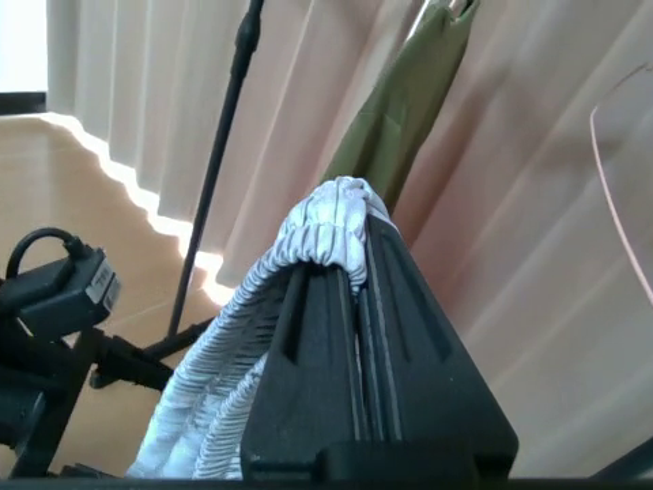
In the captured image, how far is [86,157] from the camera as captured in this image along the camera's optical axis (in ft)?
4.675

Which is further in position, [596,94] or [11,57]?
[11,57]

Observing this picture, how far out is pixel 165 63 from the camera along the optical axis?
0.980 m

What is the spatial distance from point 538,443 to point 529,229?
1.309 feet

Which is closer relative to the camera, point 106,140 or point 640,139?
point 640,139

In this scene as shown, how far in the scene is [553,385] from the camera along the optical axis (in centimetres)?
72.2

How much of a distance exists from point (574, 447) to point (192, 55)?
1027 mm

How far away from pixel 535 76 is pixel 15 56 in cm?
166.6

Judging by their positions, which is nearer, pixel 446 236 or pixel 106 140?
pixel 446 236

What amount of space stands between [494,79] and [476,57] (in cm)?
4.0

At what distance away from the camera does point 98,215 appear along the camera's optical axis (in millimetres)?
1265

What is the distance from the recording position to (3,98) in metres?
1.537

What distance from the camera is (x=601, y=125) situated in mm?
559

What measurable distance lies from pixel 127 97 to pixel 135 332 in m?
0.594

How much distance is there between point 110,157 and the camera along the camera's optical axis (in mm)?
1265

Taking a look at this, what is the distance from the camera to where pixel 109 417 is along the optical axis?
0.897 m

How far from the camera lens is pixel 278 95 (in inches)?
32.40

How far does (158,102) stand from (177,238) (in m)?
0.373

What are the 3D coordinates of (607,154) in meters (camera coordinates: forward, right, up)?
(0.566, 0.360, 0.116)

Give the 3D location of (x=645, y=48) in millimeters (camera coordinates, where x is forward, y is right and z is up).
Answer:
(507, 367, 226)

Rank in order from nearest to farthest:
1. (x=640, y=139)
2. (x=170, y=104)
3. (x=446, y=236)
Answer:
(x=640, y=139) < (x=446, y=236) < (x=170, y=104)

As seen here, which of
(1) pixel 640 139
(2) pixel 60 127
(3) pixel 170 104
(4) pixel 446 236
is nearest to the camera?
(1) pixel 640 139

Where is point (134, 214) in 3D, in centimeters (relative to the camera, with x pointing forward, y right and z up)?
(129.8, -57.2, 9.0)
